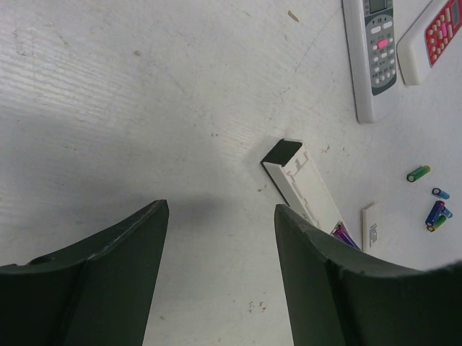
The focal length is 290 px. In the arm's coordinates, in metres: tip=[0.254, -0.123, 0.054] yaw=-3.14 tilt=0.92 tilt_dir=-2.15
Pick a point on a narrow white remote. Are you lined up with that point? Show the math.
Narrow white remote: at (369, 21)
Spot straight below the gripper: (185, 194)
Error right in the picture ≈ 0.159 m
Error up in the picture ≈ 0.132 m
Picture right, in the arm's axes = (cos(yaw), sin(yaw)) = (cos(-3.14), sin(-3.14)) = (-1.000, -0.002)
Picture up, in the arm's axes = (-sin(yaw), cos(yaw)) = (0.002, -1.000)
Move = error right * picture right + error up * picture up = 0.159 * (-1.000, -0.002) + 0.132 * (0.002, -1.000) = (-0.159, -0.132) m
Goal = tip + move = (0.254, -0.123) + (-0.159, -0.132) = (0.095, -0.255) m
Distance to move = sqrt((-0.159)^2 + (-0.132)^2) = 0.207 m
Lined up (within 0.02 m)? 0.207 >= 0.02, so no
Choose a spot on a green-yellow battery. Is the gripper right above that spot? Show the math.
Green-yellow battery: at (414, 176)
Spot straight below the gripper: (185, 194)
Error right in the picture ≈ 0.311 m
Error up in the picture ≈ -0.012 m, ignoring height (the point only appears above the landing spot because of the viewpoint)
Picture right, in the arm's axes = (cos(yaw), sin(yaw)) = (cos(-3.14), sin(-3.14)) = (-1.000, -0.002)
Picture up, in the arm's axes = (-sin(yaw), cos(yaw)) = (0.002, -1.000)
Move = error right * picture right + error up * picture up = 0.311 * (-1.000, -0.002) + (-0.012) * (0.002, -1.000) = (-0.311, 0.011) m
Goal = tip + move = (0.254, -0.123) + (-0.311, 0.011) = (-0.057, -0.112) m
Distance to move = sqrt((-0.311)^2 + 0.011^2) = 0.311 m
Lined up (within 0.02 m)? 0.311 >= 0.02, so no
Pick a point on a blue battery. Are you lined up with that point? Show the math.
Blue battery: at (438, 207)
Spot straight below the gripper: (185, 194)
Error right in the picture ≈ 0.409 m
Error up in the picture ≈ -0.067 m
Picture right, in the arm's axes = (cos(yaw), sin(yaw)) = (cos(-3.14), sin(-3.14)) = (-1.000, -0.002)
Picture up, in the arm's axes = (-sin(yaw), cos(yaw)) = (0.002, -1.000)
Move = error right * picture right + error up * picture up = 0.409 * (-1.000, -0.002) + (-0.067) * (0.002, -1.000) = (-0.409, 0.066) m
Goal = tip + move = (0.254, -0.123) + (-0.409, 0.066) = (-0.155, -0.057) m
Distance to move = sqrt((-0.409)^2 + 0.066^2) = 0.414 m
Lined up (within 0.02 m)? 0.414 >= 0.02, so no
